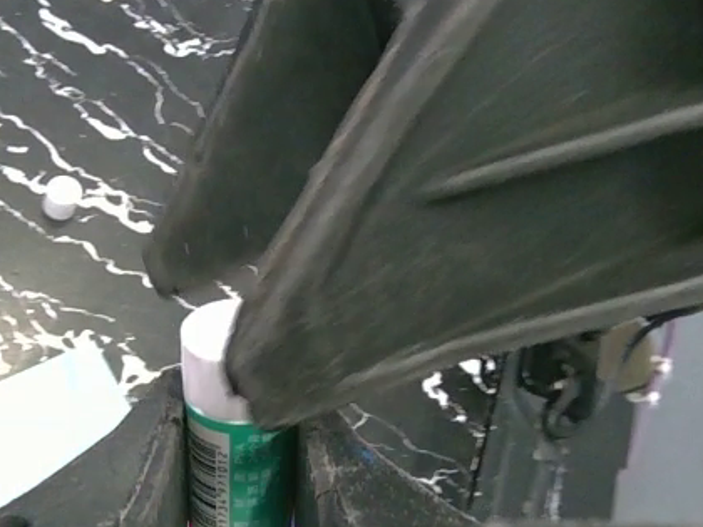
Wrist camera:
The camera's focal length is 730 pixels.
The z-distance from the camera to the spot at (544, 412) is 574 mm.
Of the spot at (437, 310) and the spot at (79, 44), the lower depth value goes to the spot at (437, 310).
In the real scene, the spot at (161, 511) and the spot at (79, 330) are separated by 351 mm, point to point.
Of the spot at (79, 330) and the spot at (655, 136), the one sitting further away is the spot at (79, 330).
Seen from the camera, the spot at (161, 511) lies at a depth of 90 mm.
